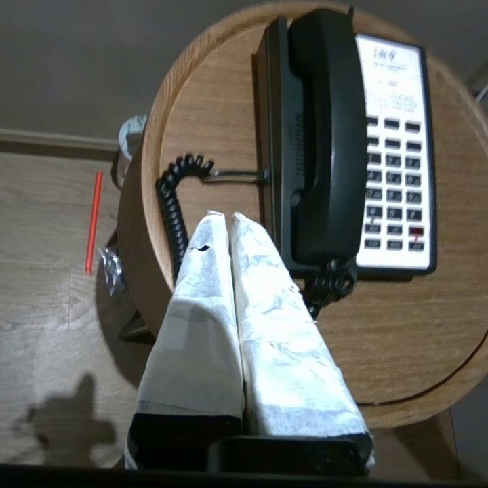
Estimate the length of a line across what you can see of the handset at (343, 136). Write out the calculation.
Physical size ≈ 4.9 cm
Edge pixels: (304, 137), (366, 136)
Size in pixels = √((366 - 304)² + (137 - 136)²) = 62 px
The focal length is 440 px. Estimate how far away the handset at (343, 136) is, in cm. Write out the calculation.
Depth = focal length · physical size / size in pixels = 440 · 4.9 / 62 = 34.8 cm
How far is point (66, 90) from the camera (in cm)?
74.9
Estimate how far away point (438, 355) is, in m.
0.40
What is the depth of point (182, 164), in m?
0.37
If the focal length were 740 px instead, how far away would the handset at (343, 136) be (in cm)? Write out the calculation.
Depth = focal length · physical size / size in pixels = 740 · 4.9 / 62 = 58.5 cm
